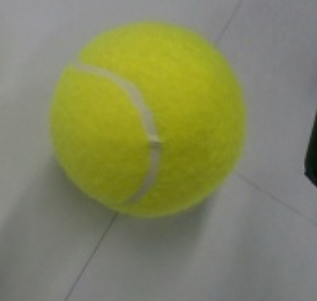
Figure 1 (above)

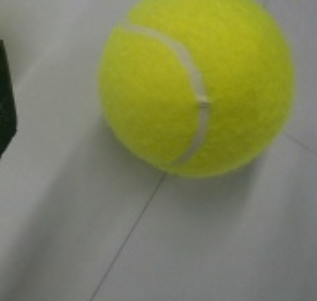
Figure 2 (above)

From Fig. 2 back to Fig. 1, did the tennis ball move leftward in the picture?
yes
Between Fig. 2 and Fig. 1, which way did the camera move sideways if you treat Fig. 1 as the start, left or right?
left
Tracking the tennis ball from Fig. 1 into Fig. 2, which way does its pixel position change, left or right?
right
